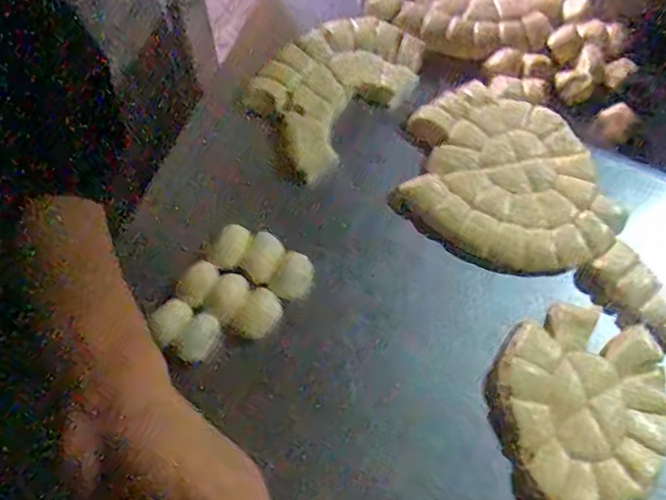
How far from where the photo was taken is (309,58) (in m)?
0.61

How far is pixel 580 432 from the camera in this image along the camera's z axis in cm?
49.7

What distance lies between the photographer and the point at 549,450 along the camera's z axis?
1.622ft

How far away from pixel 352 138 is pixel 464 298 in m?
0.20

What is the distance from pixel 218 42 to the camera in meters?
0.60

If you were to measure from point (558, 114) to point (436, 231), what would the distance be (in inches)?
7.27

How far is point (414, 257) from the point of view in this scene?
0.56 meters

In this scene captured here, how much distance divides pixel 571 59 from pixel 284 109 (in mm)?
333

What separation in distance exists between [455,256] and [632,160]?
227 millimetres

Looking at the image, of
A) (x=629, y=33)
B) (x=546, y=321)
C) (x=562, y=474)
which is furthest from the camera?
(x=629, y=33)

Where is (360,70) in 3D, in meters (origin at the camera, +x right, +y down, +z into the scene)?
(0.030, -0.191, 0.613)

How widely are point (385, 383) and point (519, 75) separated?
358mm

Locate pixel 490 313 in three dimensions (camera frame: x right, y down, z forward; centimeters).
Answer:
(14.7, 5.9, 53.6)

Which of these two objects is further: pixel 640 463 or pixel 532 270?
pixel 532 270

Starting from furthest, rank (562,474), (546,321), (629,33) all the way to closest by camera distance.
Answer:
(629,33) → (546,321) → (562,474)

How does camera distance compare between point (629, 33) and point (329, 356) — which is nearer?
point (329, 356)

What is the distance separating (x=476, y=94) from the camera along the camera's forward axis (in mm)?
605

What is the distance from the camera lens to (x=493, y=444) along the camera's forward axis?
0.50m

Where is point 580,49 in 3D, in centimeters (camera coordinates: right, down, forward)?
(27.0, -21.9, 63.9)

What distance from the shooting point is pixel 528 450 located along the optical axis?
49.7 cm

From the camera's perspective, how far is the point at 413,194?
578 mm

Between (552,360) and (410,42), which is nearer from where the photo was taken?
(552,360)

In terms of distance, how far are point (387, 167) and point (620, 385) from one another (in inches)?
11.62
